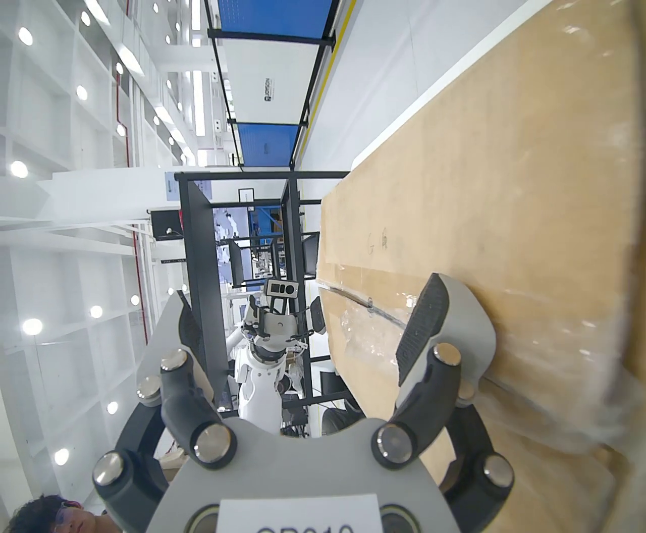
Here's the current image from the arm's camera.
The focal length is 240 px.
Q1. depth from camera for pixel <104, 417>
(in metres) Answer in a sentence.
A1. The camera is 3.62m from pixel <104, 417>.

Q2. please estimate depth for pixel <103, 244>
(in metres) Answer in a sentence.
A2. The depth is 3.79m.

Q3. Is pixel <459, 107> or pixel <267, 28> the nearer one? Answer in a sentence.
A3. Pretty sure it's pixel <459, 107>.

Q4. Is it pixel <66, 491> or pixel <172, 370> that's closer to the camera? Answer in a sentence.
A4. I'd say pixel <172, 370>.

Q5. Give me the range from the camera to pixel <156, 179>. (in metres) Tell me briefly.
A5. Close to 2.83m.

